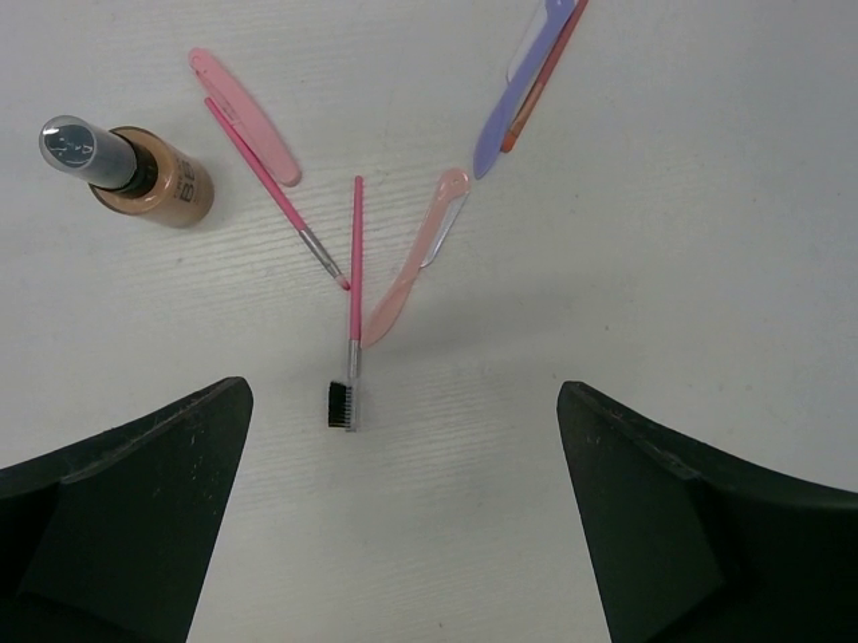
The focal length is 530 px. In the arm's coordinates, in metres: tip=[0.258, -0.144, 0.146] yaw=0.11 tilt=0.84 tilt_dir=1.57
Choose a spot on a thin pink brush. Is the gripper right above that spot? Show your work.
Thin pink brush: at (286, 206)
Going straight down, the gripper lands at: (384, 351)
Offset right in the picture ≈ -0.050 m
Offset up in the picture ≈ 0.074 m
Picture right, in the arm's axes = (cos(yaw), sin(yaw)) = (cos(0.11), sin(0.11)) = (0.994, 0.110)
Picture up, in the arm's axes = (-sin(yaw), cos(yaw)) = (-0.110, 0.994)
Move = offset right * picture right + offset up * picture up = -0.050 * (0.994, 0.110) + 0.074 * (-0.110, 0.994) = (-0.058, 0.068) m
Target = tip + move = (0.258, -0.144) + (-0.058, 0.068) = (0.200, -0.076) m
Length of the move = sqrt((-0.058)^2 + 0.068^2) = 0.089 m
Lined up (within 0.02 m)? 0.089 >= 0.02, so no
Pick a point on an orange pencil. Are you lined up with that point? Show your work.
Orange pencil: at (550, 62)
Going straight down, the gripper lands at: (384, 351)
Offset right in the picture ≈ 0.086 m
Offset up in the picture ≈ 0.153 m
Picture right, in the arm's axes = (cos(yaw), sin(yaw)) = (cos(0.11), sin(0.11)) = (0.994, 0.110)
Picture up, in the arm's axes = (-sin(yaw), cos(yaw)) = (-0.110, 0.994)
Move = offset right * picture right + offset up * picture up = 0.086 * (0.994, 0.110) + 0.153 * (-0.110, 0.994) = (0.069, 0.162) m
Target = tip + move = (0.258, -0.144) + (0.069, 0.162) = (0.327, 0.018) m
Length of the move = sqrt(0.069^2 + 0.162^2) = 0.176 m
Lined up (within 0.02 m)? 0.176 >= 0.02, so no
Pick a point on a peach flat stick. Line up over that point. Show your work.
Peach flat stick: at (418, 248)
Going straight down, the gripper lands at: (384, 351)
Offset right in the picture ≈ 0.018 m
Offset up in the picture ≈ 0.054 m
Picture right, in the arm's axes = (cos(yaw), sin(yaw)) = (cos(0.11), sin(0.11)) = (0.994, 0.110)
Picture up, in the arm's axes = (-sin(yaw), cos(yaw)) = (-0.110, 0.994)
Move = offset right * picture right + offset up * picture up = 0.018 * (0.994, 0.110) + 0.054 * (-0.110, 0.994) = (0.012, 0.056) m
Target = tip + move = (0.258, -0.144) + (0.012, 0.056) = (0.270, -0.088) m
Length of the move = sqrt(0.012^2 + 0.056^2) = 0.057 m
Lined up before the move (within 0.02 m)? 0.057 >= 0.02, so no
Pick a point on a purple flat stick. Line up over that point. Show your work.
Purple flat stick: at (516, 94)
Going straight down, the gripper lands at: (384, 351)
Offset right in the picture ≈ 0.069 m
Offset up in the picture ≈ 0.135 m
Picture right, in the arm's axes = (cos(yaw), sin(yaw)) = (cos(0.11), sin(0.11)) = (0.994, 0.110)
Picture up, in the arm's axes = (-sin(yaw), cos(yaw)) = (-0.110, 0.994)
Move = offset right * picture right + offset up * picture up = 0.069 * (0.994, 0.110) + 0.135 * (-0.110, 0.994) = (0.054, 0.142) m
Target = tip + move = (0.258, -0.144) + (0.054, 0.142) = (0.312, -0.002) m
Length of the move = sqrt(0.054^2 + 0.142^2) = 0.152 m
Lined up before the move (within 0.02 m)? 0.152 >= 0.02, so no
